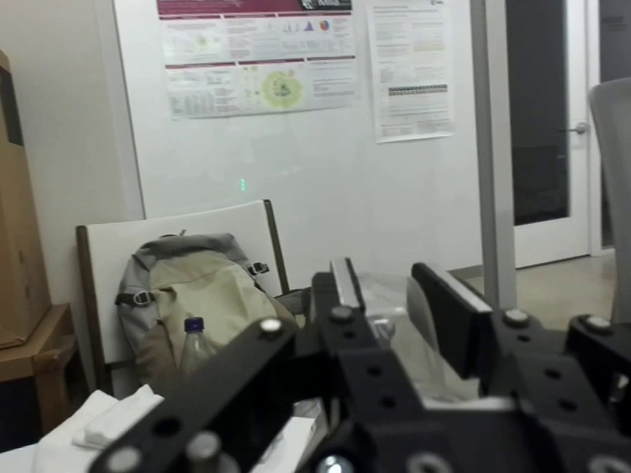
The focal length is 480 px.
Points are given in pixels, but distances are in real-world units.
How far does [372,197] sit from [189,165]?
0.883 meters

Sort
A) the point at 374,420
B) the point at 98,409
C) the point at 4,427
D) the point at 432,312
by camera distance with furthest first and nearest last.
the point at 4,427 > the point at 98,409 > the point at 432,312 > the point at 374,420

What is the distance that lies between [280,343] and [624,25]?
12.071ft

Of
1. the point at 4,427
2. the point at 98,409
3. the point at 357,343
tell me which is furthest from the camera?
the point at 4,427

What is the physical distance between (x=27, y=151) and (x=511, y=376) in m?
1.181

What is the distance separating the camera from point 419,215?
8.101ft

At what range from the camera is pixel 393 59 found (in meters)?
2.345

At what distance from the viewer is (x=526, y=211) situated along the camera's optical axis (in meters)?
2.988

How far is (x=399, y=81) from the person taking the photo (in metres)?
2.368

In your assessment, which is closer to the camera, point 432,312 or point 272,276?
point 432,312

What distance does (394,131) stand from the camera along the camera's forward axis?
93.68 inches

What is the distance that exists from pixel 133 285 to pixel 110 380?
22.7 centimetres

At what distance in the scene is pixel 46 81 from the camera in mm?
1044

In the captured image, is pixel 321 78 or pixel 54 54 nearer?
pixel 54 54

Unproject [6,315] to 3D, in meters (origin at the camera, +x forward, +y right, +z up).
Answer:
(0.846, -0.555, -0.141)

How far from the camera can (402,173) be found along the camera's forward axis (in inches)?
95.02

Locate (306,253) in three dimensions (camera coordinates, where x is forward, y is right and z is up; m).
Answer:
(2.254, -0.043, -0.081)

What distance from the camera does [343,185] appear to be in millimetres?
2297

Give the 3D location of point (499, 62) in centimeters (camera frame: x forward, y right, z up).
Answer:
(117.9, 44.2, 41.8)

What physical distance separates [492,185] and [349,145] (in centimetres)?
116.0

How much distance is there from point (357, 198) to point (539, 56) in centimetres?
152.8

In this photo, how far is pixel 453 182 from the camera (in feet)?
8.306

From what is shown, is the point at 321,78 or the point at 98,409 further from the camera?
the point at 321,78
